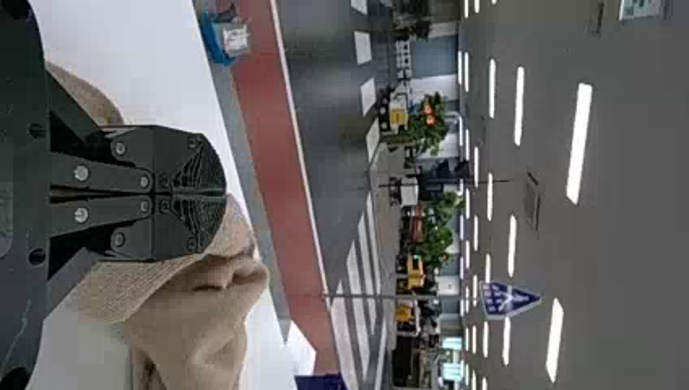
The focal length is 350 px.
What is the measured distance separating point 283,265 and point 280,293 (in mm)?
206

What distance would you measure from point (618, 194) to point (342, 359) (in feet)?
10.859

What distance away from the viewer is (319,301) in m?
3.505

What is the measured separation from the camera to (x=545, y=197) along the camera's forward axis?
194.70 inches

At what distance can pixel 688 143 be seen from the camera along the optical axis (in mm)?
2217

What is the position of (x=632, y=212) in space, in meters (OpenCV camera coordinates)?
(2.346, 0.151, 2.834)

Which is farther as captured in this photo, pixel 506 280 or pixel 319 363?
pixel 506 280

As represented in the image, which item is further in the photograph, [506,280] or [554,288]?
[506,280]

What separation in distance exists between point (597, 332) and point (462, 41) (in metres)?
11.420

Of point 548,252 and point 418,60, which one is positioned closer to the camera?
point 548,252

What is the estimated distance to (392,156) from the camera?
983.5 centimetres

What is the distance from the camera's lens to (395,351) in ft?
28.063

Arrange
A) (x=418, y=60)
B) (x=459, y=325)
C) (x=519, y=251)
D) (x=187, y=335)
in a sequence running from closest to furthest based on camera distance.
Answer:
(x=187, y=335), (x=519, y=251), (x=459, y=325), (x=418, y=60)

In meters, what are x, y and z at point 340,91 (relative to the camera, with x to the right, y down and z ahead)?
(-0.059, -1.397, 4.832)

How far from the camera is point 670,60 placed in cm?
234.0

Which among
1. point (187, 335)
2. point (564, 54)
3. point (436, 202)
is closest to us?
point (187, 335)

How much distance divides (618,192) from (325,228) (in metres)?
2.736

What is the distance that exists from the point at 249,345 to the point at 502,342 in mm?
7780

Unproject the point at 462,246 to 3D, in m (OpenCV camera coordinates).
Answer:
(4.076, 1.829, 12.188)

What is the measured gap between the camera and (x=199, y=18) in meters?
1.804

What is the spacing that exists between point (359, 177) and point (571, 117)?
3.051 meters

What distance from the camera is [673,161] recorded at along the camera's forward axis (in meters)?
2.344

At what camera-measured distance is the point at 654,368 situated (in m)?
2.696
